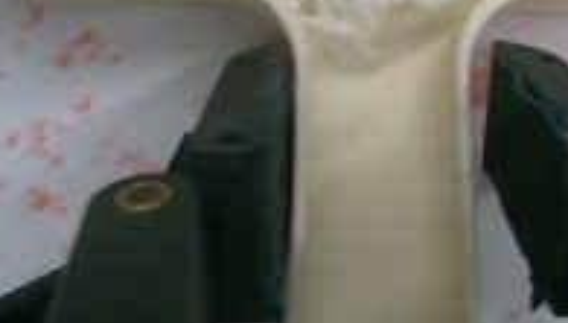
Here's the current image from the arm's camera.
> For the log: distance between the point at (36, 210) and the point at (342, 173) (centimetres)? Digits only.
5.2
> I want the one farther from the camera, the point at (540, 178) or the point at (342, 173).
point at (342, 173)
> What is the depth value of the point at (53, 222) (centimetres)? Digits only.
10.9
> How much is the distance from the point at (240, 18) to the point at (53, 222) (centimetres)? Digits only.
4.5
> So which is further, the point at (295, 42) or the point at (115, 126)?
point at (115, 126)
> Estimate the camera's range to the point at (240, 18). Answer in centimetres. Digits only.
10.2
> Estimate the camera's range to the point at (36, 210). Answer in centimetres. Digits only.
10.9
